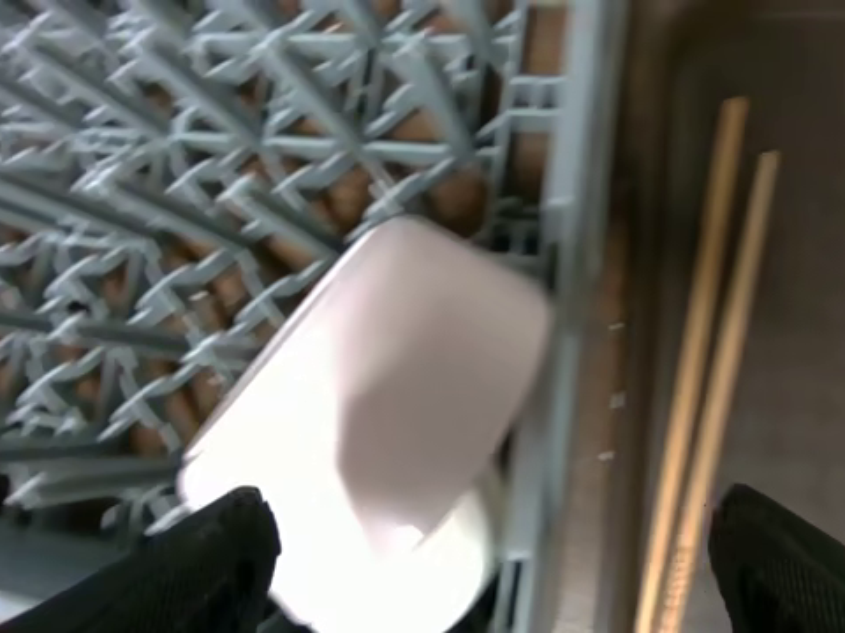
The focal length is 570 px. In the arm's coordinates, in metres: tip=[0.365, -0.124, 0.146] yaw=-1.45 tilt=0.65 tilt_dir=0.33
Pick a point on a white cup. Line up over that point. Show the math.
White cup: at (384, 414)
Going straight down, the gripper lands at: (513, 486)
Gap right in the image ≈ -0.023 m
Gap up in the image ≈ 0.017 m
Image right, in the arm's axes = (cos(yaw), sin(yaw)) = (cos(-1.45), sin(-1.45)) = (0.121, -0.993)
Image up, in the arm's axes = (-sin(yaw), cos(yaw)) = (0.993, 0.121)
Move = gap right × image right + gap up × image up = -0.023 × (0.121, -0.993) + 0.017 × (0.993, 0.121) = (0.014, 0.025) m
Target = tip + move = (0.365, -0.124) + (0.014, 0.025) = (0.379, -0.099) m
Length of the move = √(0.014² + 0.025²) = 0.029 m
Lined up to begin with (within 0.02 m)? 0.029 ≥ 0.02, so no
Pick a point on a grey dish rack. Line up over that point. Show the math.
Grey dish rack: at (131, 211)
Going straight down, the gripper lands at: (513, 486)
Gap right in the image ≈ -0.201 m
Gap up in the image ≈ 0.117 m
Image right, in the arm's axes = (cos(yaw), sin(yaw)) = (cos(-1.45), sin(-1.45)) = (0.121, -0.993)
Image up, in the arm's axes = (-sin(yaw), cos(yaw)) = (0.993, 0.121)
Move = gap right × image right + gap up × image up = -0.201 × (0.121, -0.993) + 0.117 × (0.993, 0.121) = (0.092, 0.214) m
Target = tip + move = (0.365, -0.124) + (0.092, 0.214) = (0.457, 0.090) m
Length of the move = √(0.092² + 0.214²) = 0.233 m
Lined up to begin with (within 0.02 m)? 0.233 ≥ 0.02, so no
